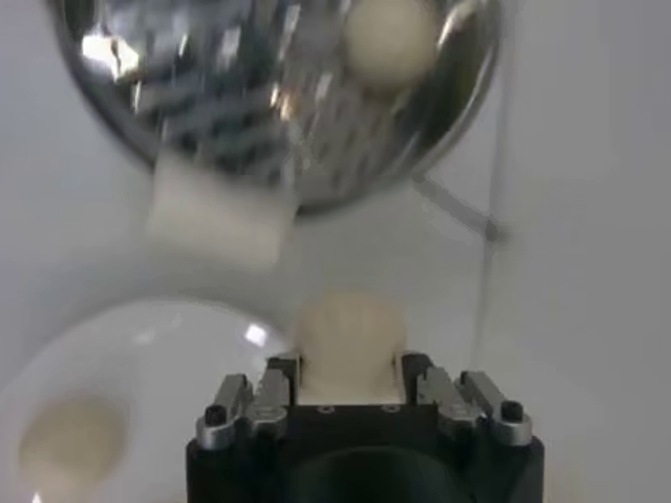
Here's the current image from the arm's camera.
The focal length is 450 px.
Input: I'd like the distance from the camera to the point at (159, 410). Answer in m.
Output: 0.420 metres
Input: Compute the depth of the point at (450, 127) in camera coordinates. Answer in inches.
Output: 11.8 inches
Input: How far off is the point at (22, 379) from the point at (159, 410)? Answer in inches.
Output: 4.6 inches
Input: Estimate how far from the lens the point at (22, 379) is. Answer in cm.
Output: 37.3 centimetres
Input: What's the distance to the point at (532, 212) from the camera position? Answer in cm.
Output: 53.5 centimetres
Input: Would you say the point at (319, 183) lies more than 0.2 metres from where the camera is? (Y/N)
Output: Y
